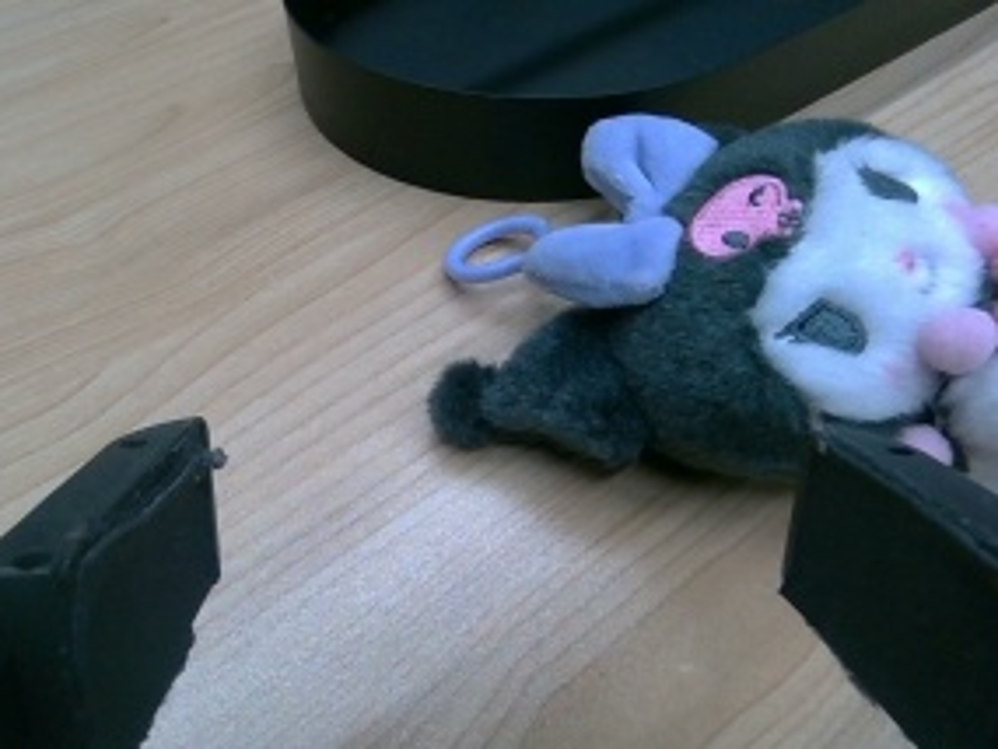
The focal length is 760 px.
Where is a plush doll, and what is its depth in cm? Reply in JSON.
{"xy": [775, 264], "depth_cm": 12.6}
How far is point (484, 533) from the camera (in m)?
0.149
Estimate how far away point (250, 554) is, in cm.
14.8
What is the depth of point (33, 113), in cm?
24.8
